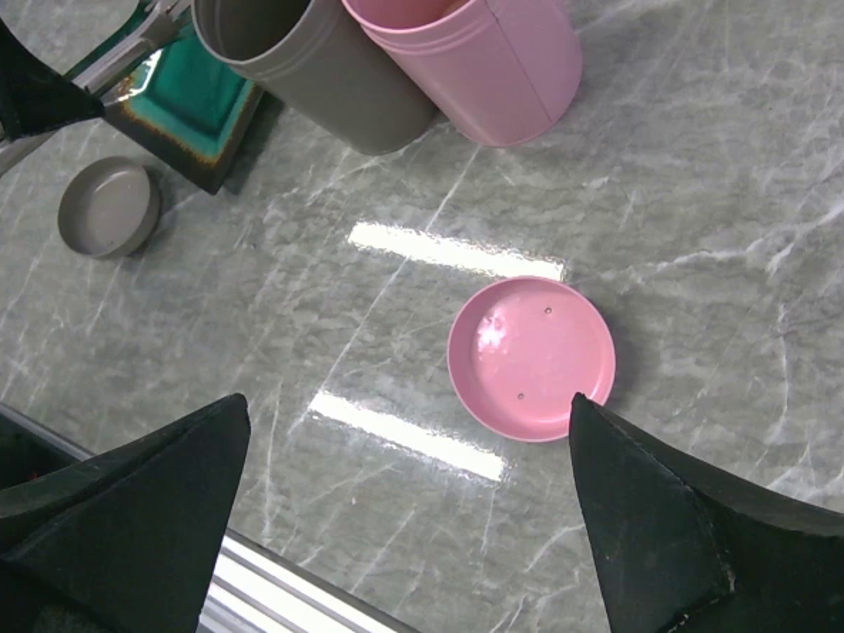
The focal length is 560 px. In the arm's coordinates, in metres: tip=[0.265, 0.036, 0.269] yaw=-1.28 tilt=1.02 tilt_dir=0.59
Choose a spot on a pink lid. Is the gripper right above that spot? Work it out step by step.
Pink lid: pixel (531, 345)
Going straight down, the gripper lands at: (585, 391)
Gap right in the image ≈ -0.034 m
Gap up in the image ≈ 0.032 m
Image right, in the arm's axes = (cos(yaw), sin(yaw)) = (cos(-1.28), sin(-1.28)) = (0.287, -0.958)
Image up, in the arm's axes = (-sin(yaw), cos(yaw)) = (0.958, 0.287)
Move = gap right · image right + gap up · image up = -0.034 · (0.287, -0.958) + 0.032 · (0.958, 0.287) = (0.021, 0.042) m
Goal = tip + move = (0.265, 0.036) + (0.021, 0.042) = (0.286, 0.078) m
Distance to move = √(0.021² + 0.042²) = 0.047 m
Lined up (within 0.02 m)? 0.047 ≥ 0.02, so no
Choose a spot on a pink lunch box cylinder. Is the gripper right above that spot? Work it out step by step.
Pink lunch box cylinder: pixel (498, 63)
Going straight down, the gripper lands at: (585, 391)
Gap right in the image ≈ -0.025 m
Gap up in the image ≈ 0.185 m
Image right, in the arm's axes = (cos(yaw), sin(yaw)) = (cos(-1.28), sin(-1.28)) = (0.287, -0.958)
Image up, in the arm's axes = (-sin(yaw), cos(yaw)) = (0.958, 0.287)
Move = gap right · image right + gap up · image up = -0.025 · (0.287, -0.958) + 0.185 · (0.958, 0.287) = (0.170, 0.077) m
Goal = tip + move = (0.265, 0.036) + (0.170, 0.077) = (0.435, 0.113) m
Distance to move = √(0.170² + 0.077²) = 0.187 m
Lined up (within 0.02 m)? 0.187 ≥ 0.02, so no
